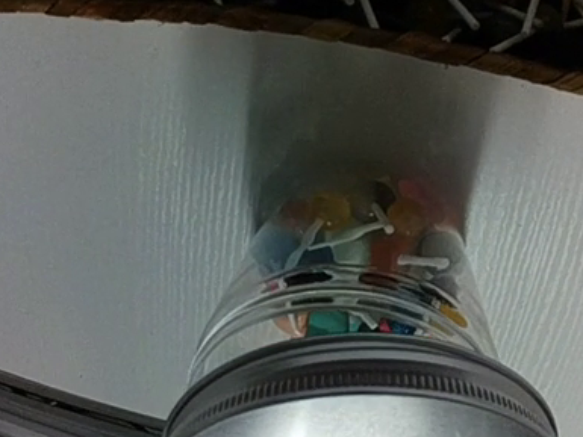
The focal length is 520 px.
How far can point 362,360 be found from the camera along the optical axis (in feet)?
0.266

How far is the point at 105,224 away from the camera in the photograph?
22.6 cm

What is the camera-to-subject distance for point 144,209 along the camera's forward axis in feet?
0.721

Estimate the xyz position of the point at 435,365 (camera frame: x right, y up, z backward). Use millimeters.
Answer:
(23, -24, -80)

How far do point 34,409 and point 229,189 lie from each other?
0.203m

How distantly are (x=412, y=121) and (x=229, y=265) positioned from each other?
9.8 centimetres

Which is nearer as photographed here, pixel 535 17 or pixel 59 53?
pixel 535 17

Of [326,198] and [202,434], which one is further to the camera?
[326,198]

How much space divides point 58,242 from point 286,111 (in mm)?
129

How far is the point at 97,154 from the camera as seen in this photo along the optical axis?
0.701 ft

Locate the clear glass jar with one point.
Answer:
(356, 307)

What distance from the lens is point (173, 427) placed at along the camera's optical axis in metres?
0.090

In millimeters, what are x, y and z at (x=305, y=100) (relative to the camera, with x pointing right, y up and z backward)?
(5, 44, -191)

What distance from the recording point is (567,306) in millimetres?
204

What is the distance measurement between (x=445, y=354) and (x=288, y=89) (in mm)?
131

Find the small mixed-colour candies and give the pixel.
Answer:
(371,247)

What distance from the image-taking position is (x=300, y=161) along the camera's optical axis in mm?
200

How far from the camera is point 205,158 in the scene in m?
0.206

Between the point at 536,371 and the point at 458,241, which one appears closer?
the point at 458,241
